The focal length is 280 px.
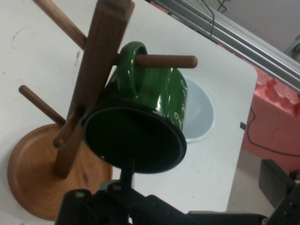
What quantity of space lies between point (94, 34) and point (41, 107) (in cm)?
12.7

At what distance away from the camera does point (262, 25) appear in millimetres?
998

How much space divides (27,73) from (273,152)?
1.08 meters

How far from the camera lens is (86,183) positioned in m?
0.42

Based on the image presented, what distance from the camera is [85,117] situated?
0.23m

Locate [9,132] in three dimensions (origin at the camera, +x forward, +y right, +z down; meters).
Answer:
(0.430, -0.211, 0.031)

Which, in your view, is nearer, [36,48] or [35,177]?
[35,177]

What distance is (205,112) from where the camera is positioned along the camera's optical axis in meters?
0.51

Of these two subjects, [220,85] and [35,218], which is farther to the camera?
[220,85]

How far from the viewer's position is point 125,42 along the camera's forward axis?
0.62m

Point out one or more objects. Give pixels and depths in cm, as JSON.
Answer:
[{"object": "green mug", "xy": [150, 93], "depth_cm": 22.1}]

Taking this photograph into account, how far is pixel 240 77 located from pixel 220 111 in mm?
134

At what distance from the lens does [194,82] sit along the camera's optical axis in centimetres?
52.1

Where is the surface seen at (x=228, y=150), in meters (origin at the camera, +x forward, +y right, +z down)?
(0.556, 0.154, 0.075)

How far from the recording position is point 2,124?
1.422 feet

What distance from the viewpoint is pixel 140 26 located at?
2.167 feet

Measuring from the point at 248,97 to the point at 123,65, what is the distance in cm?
51.3
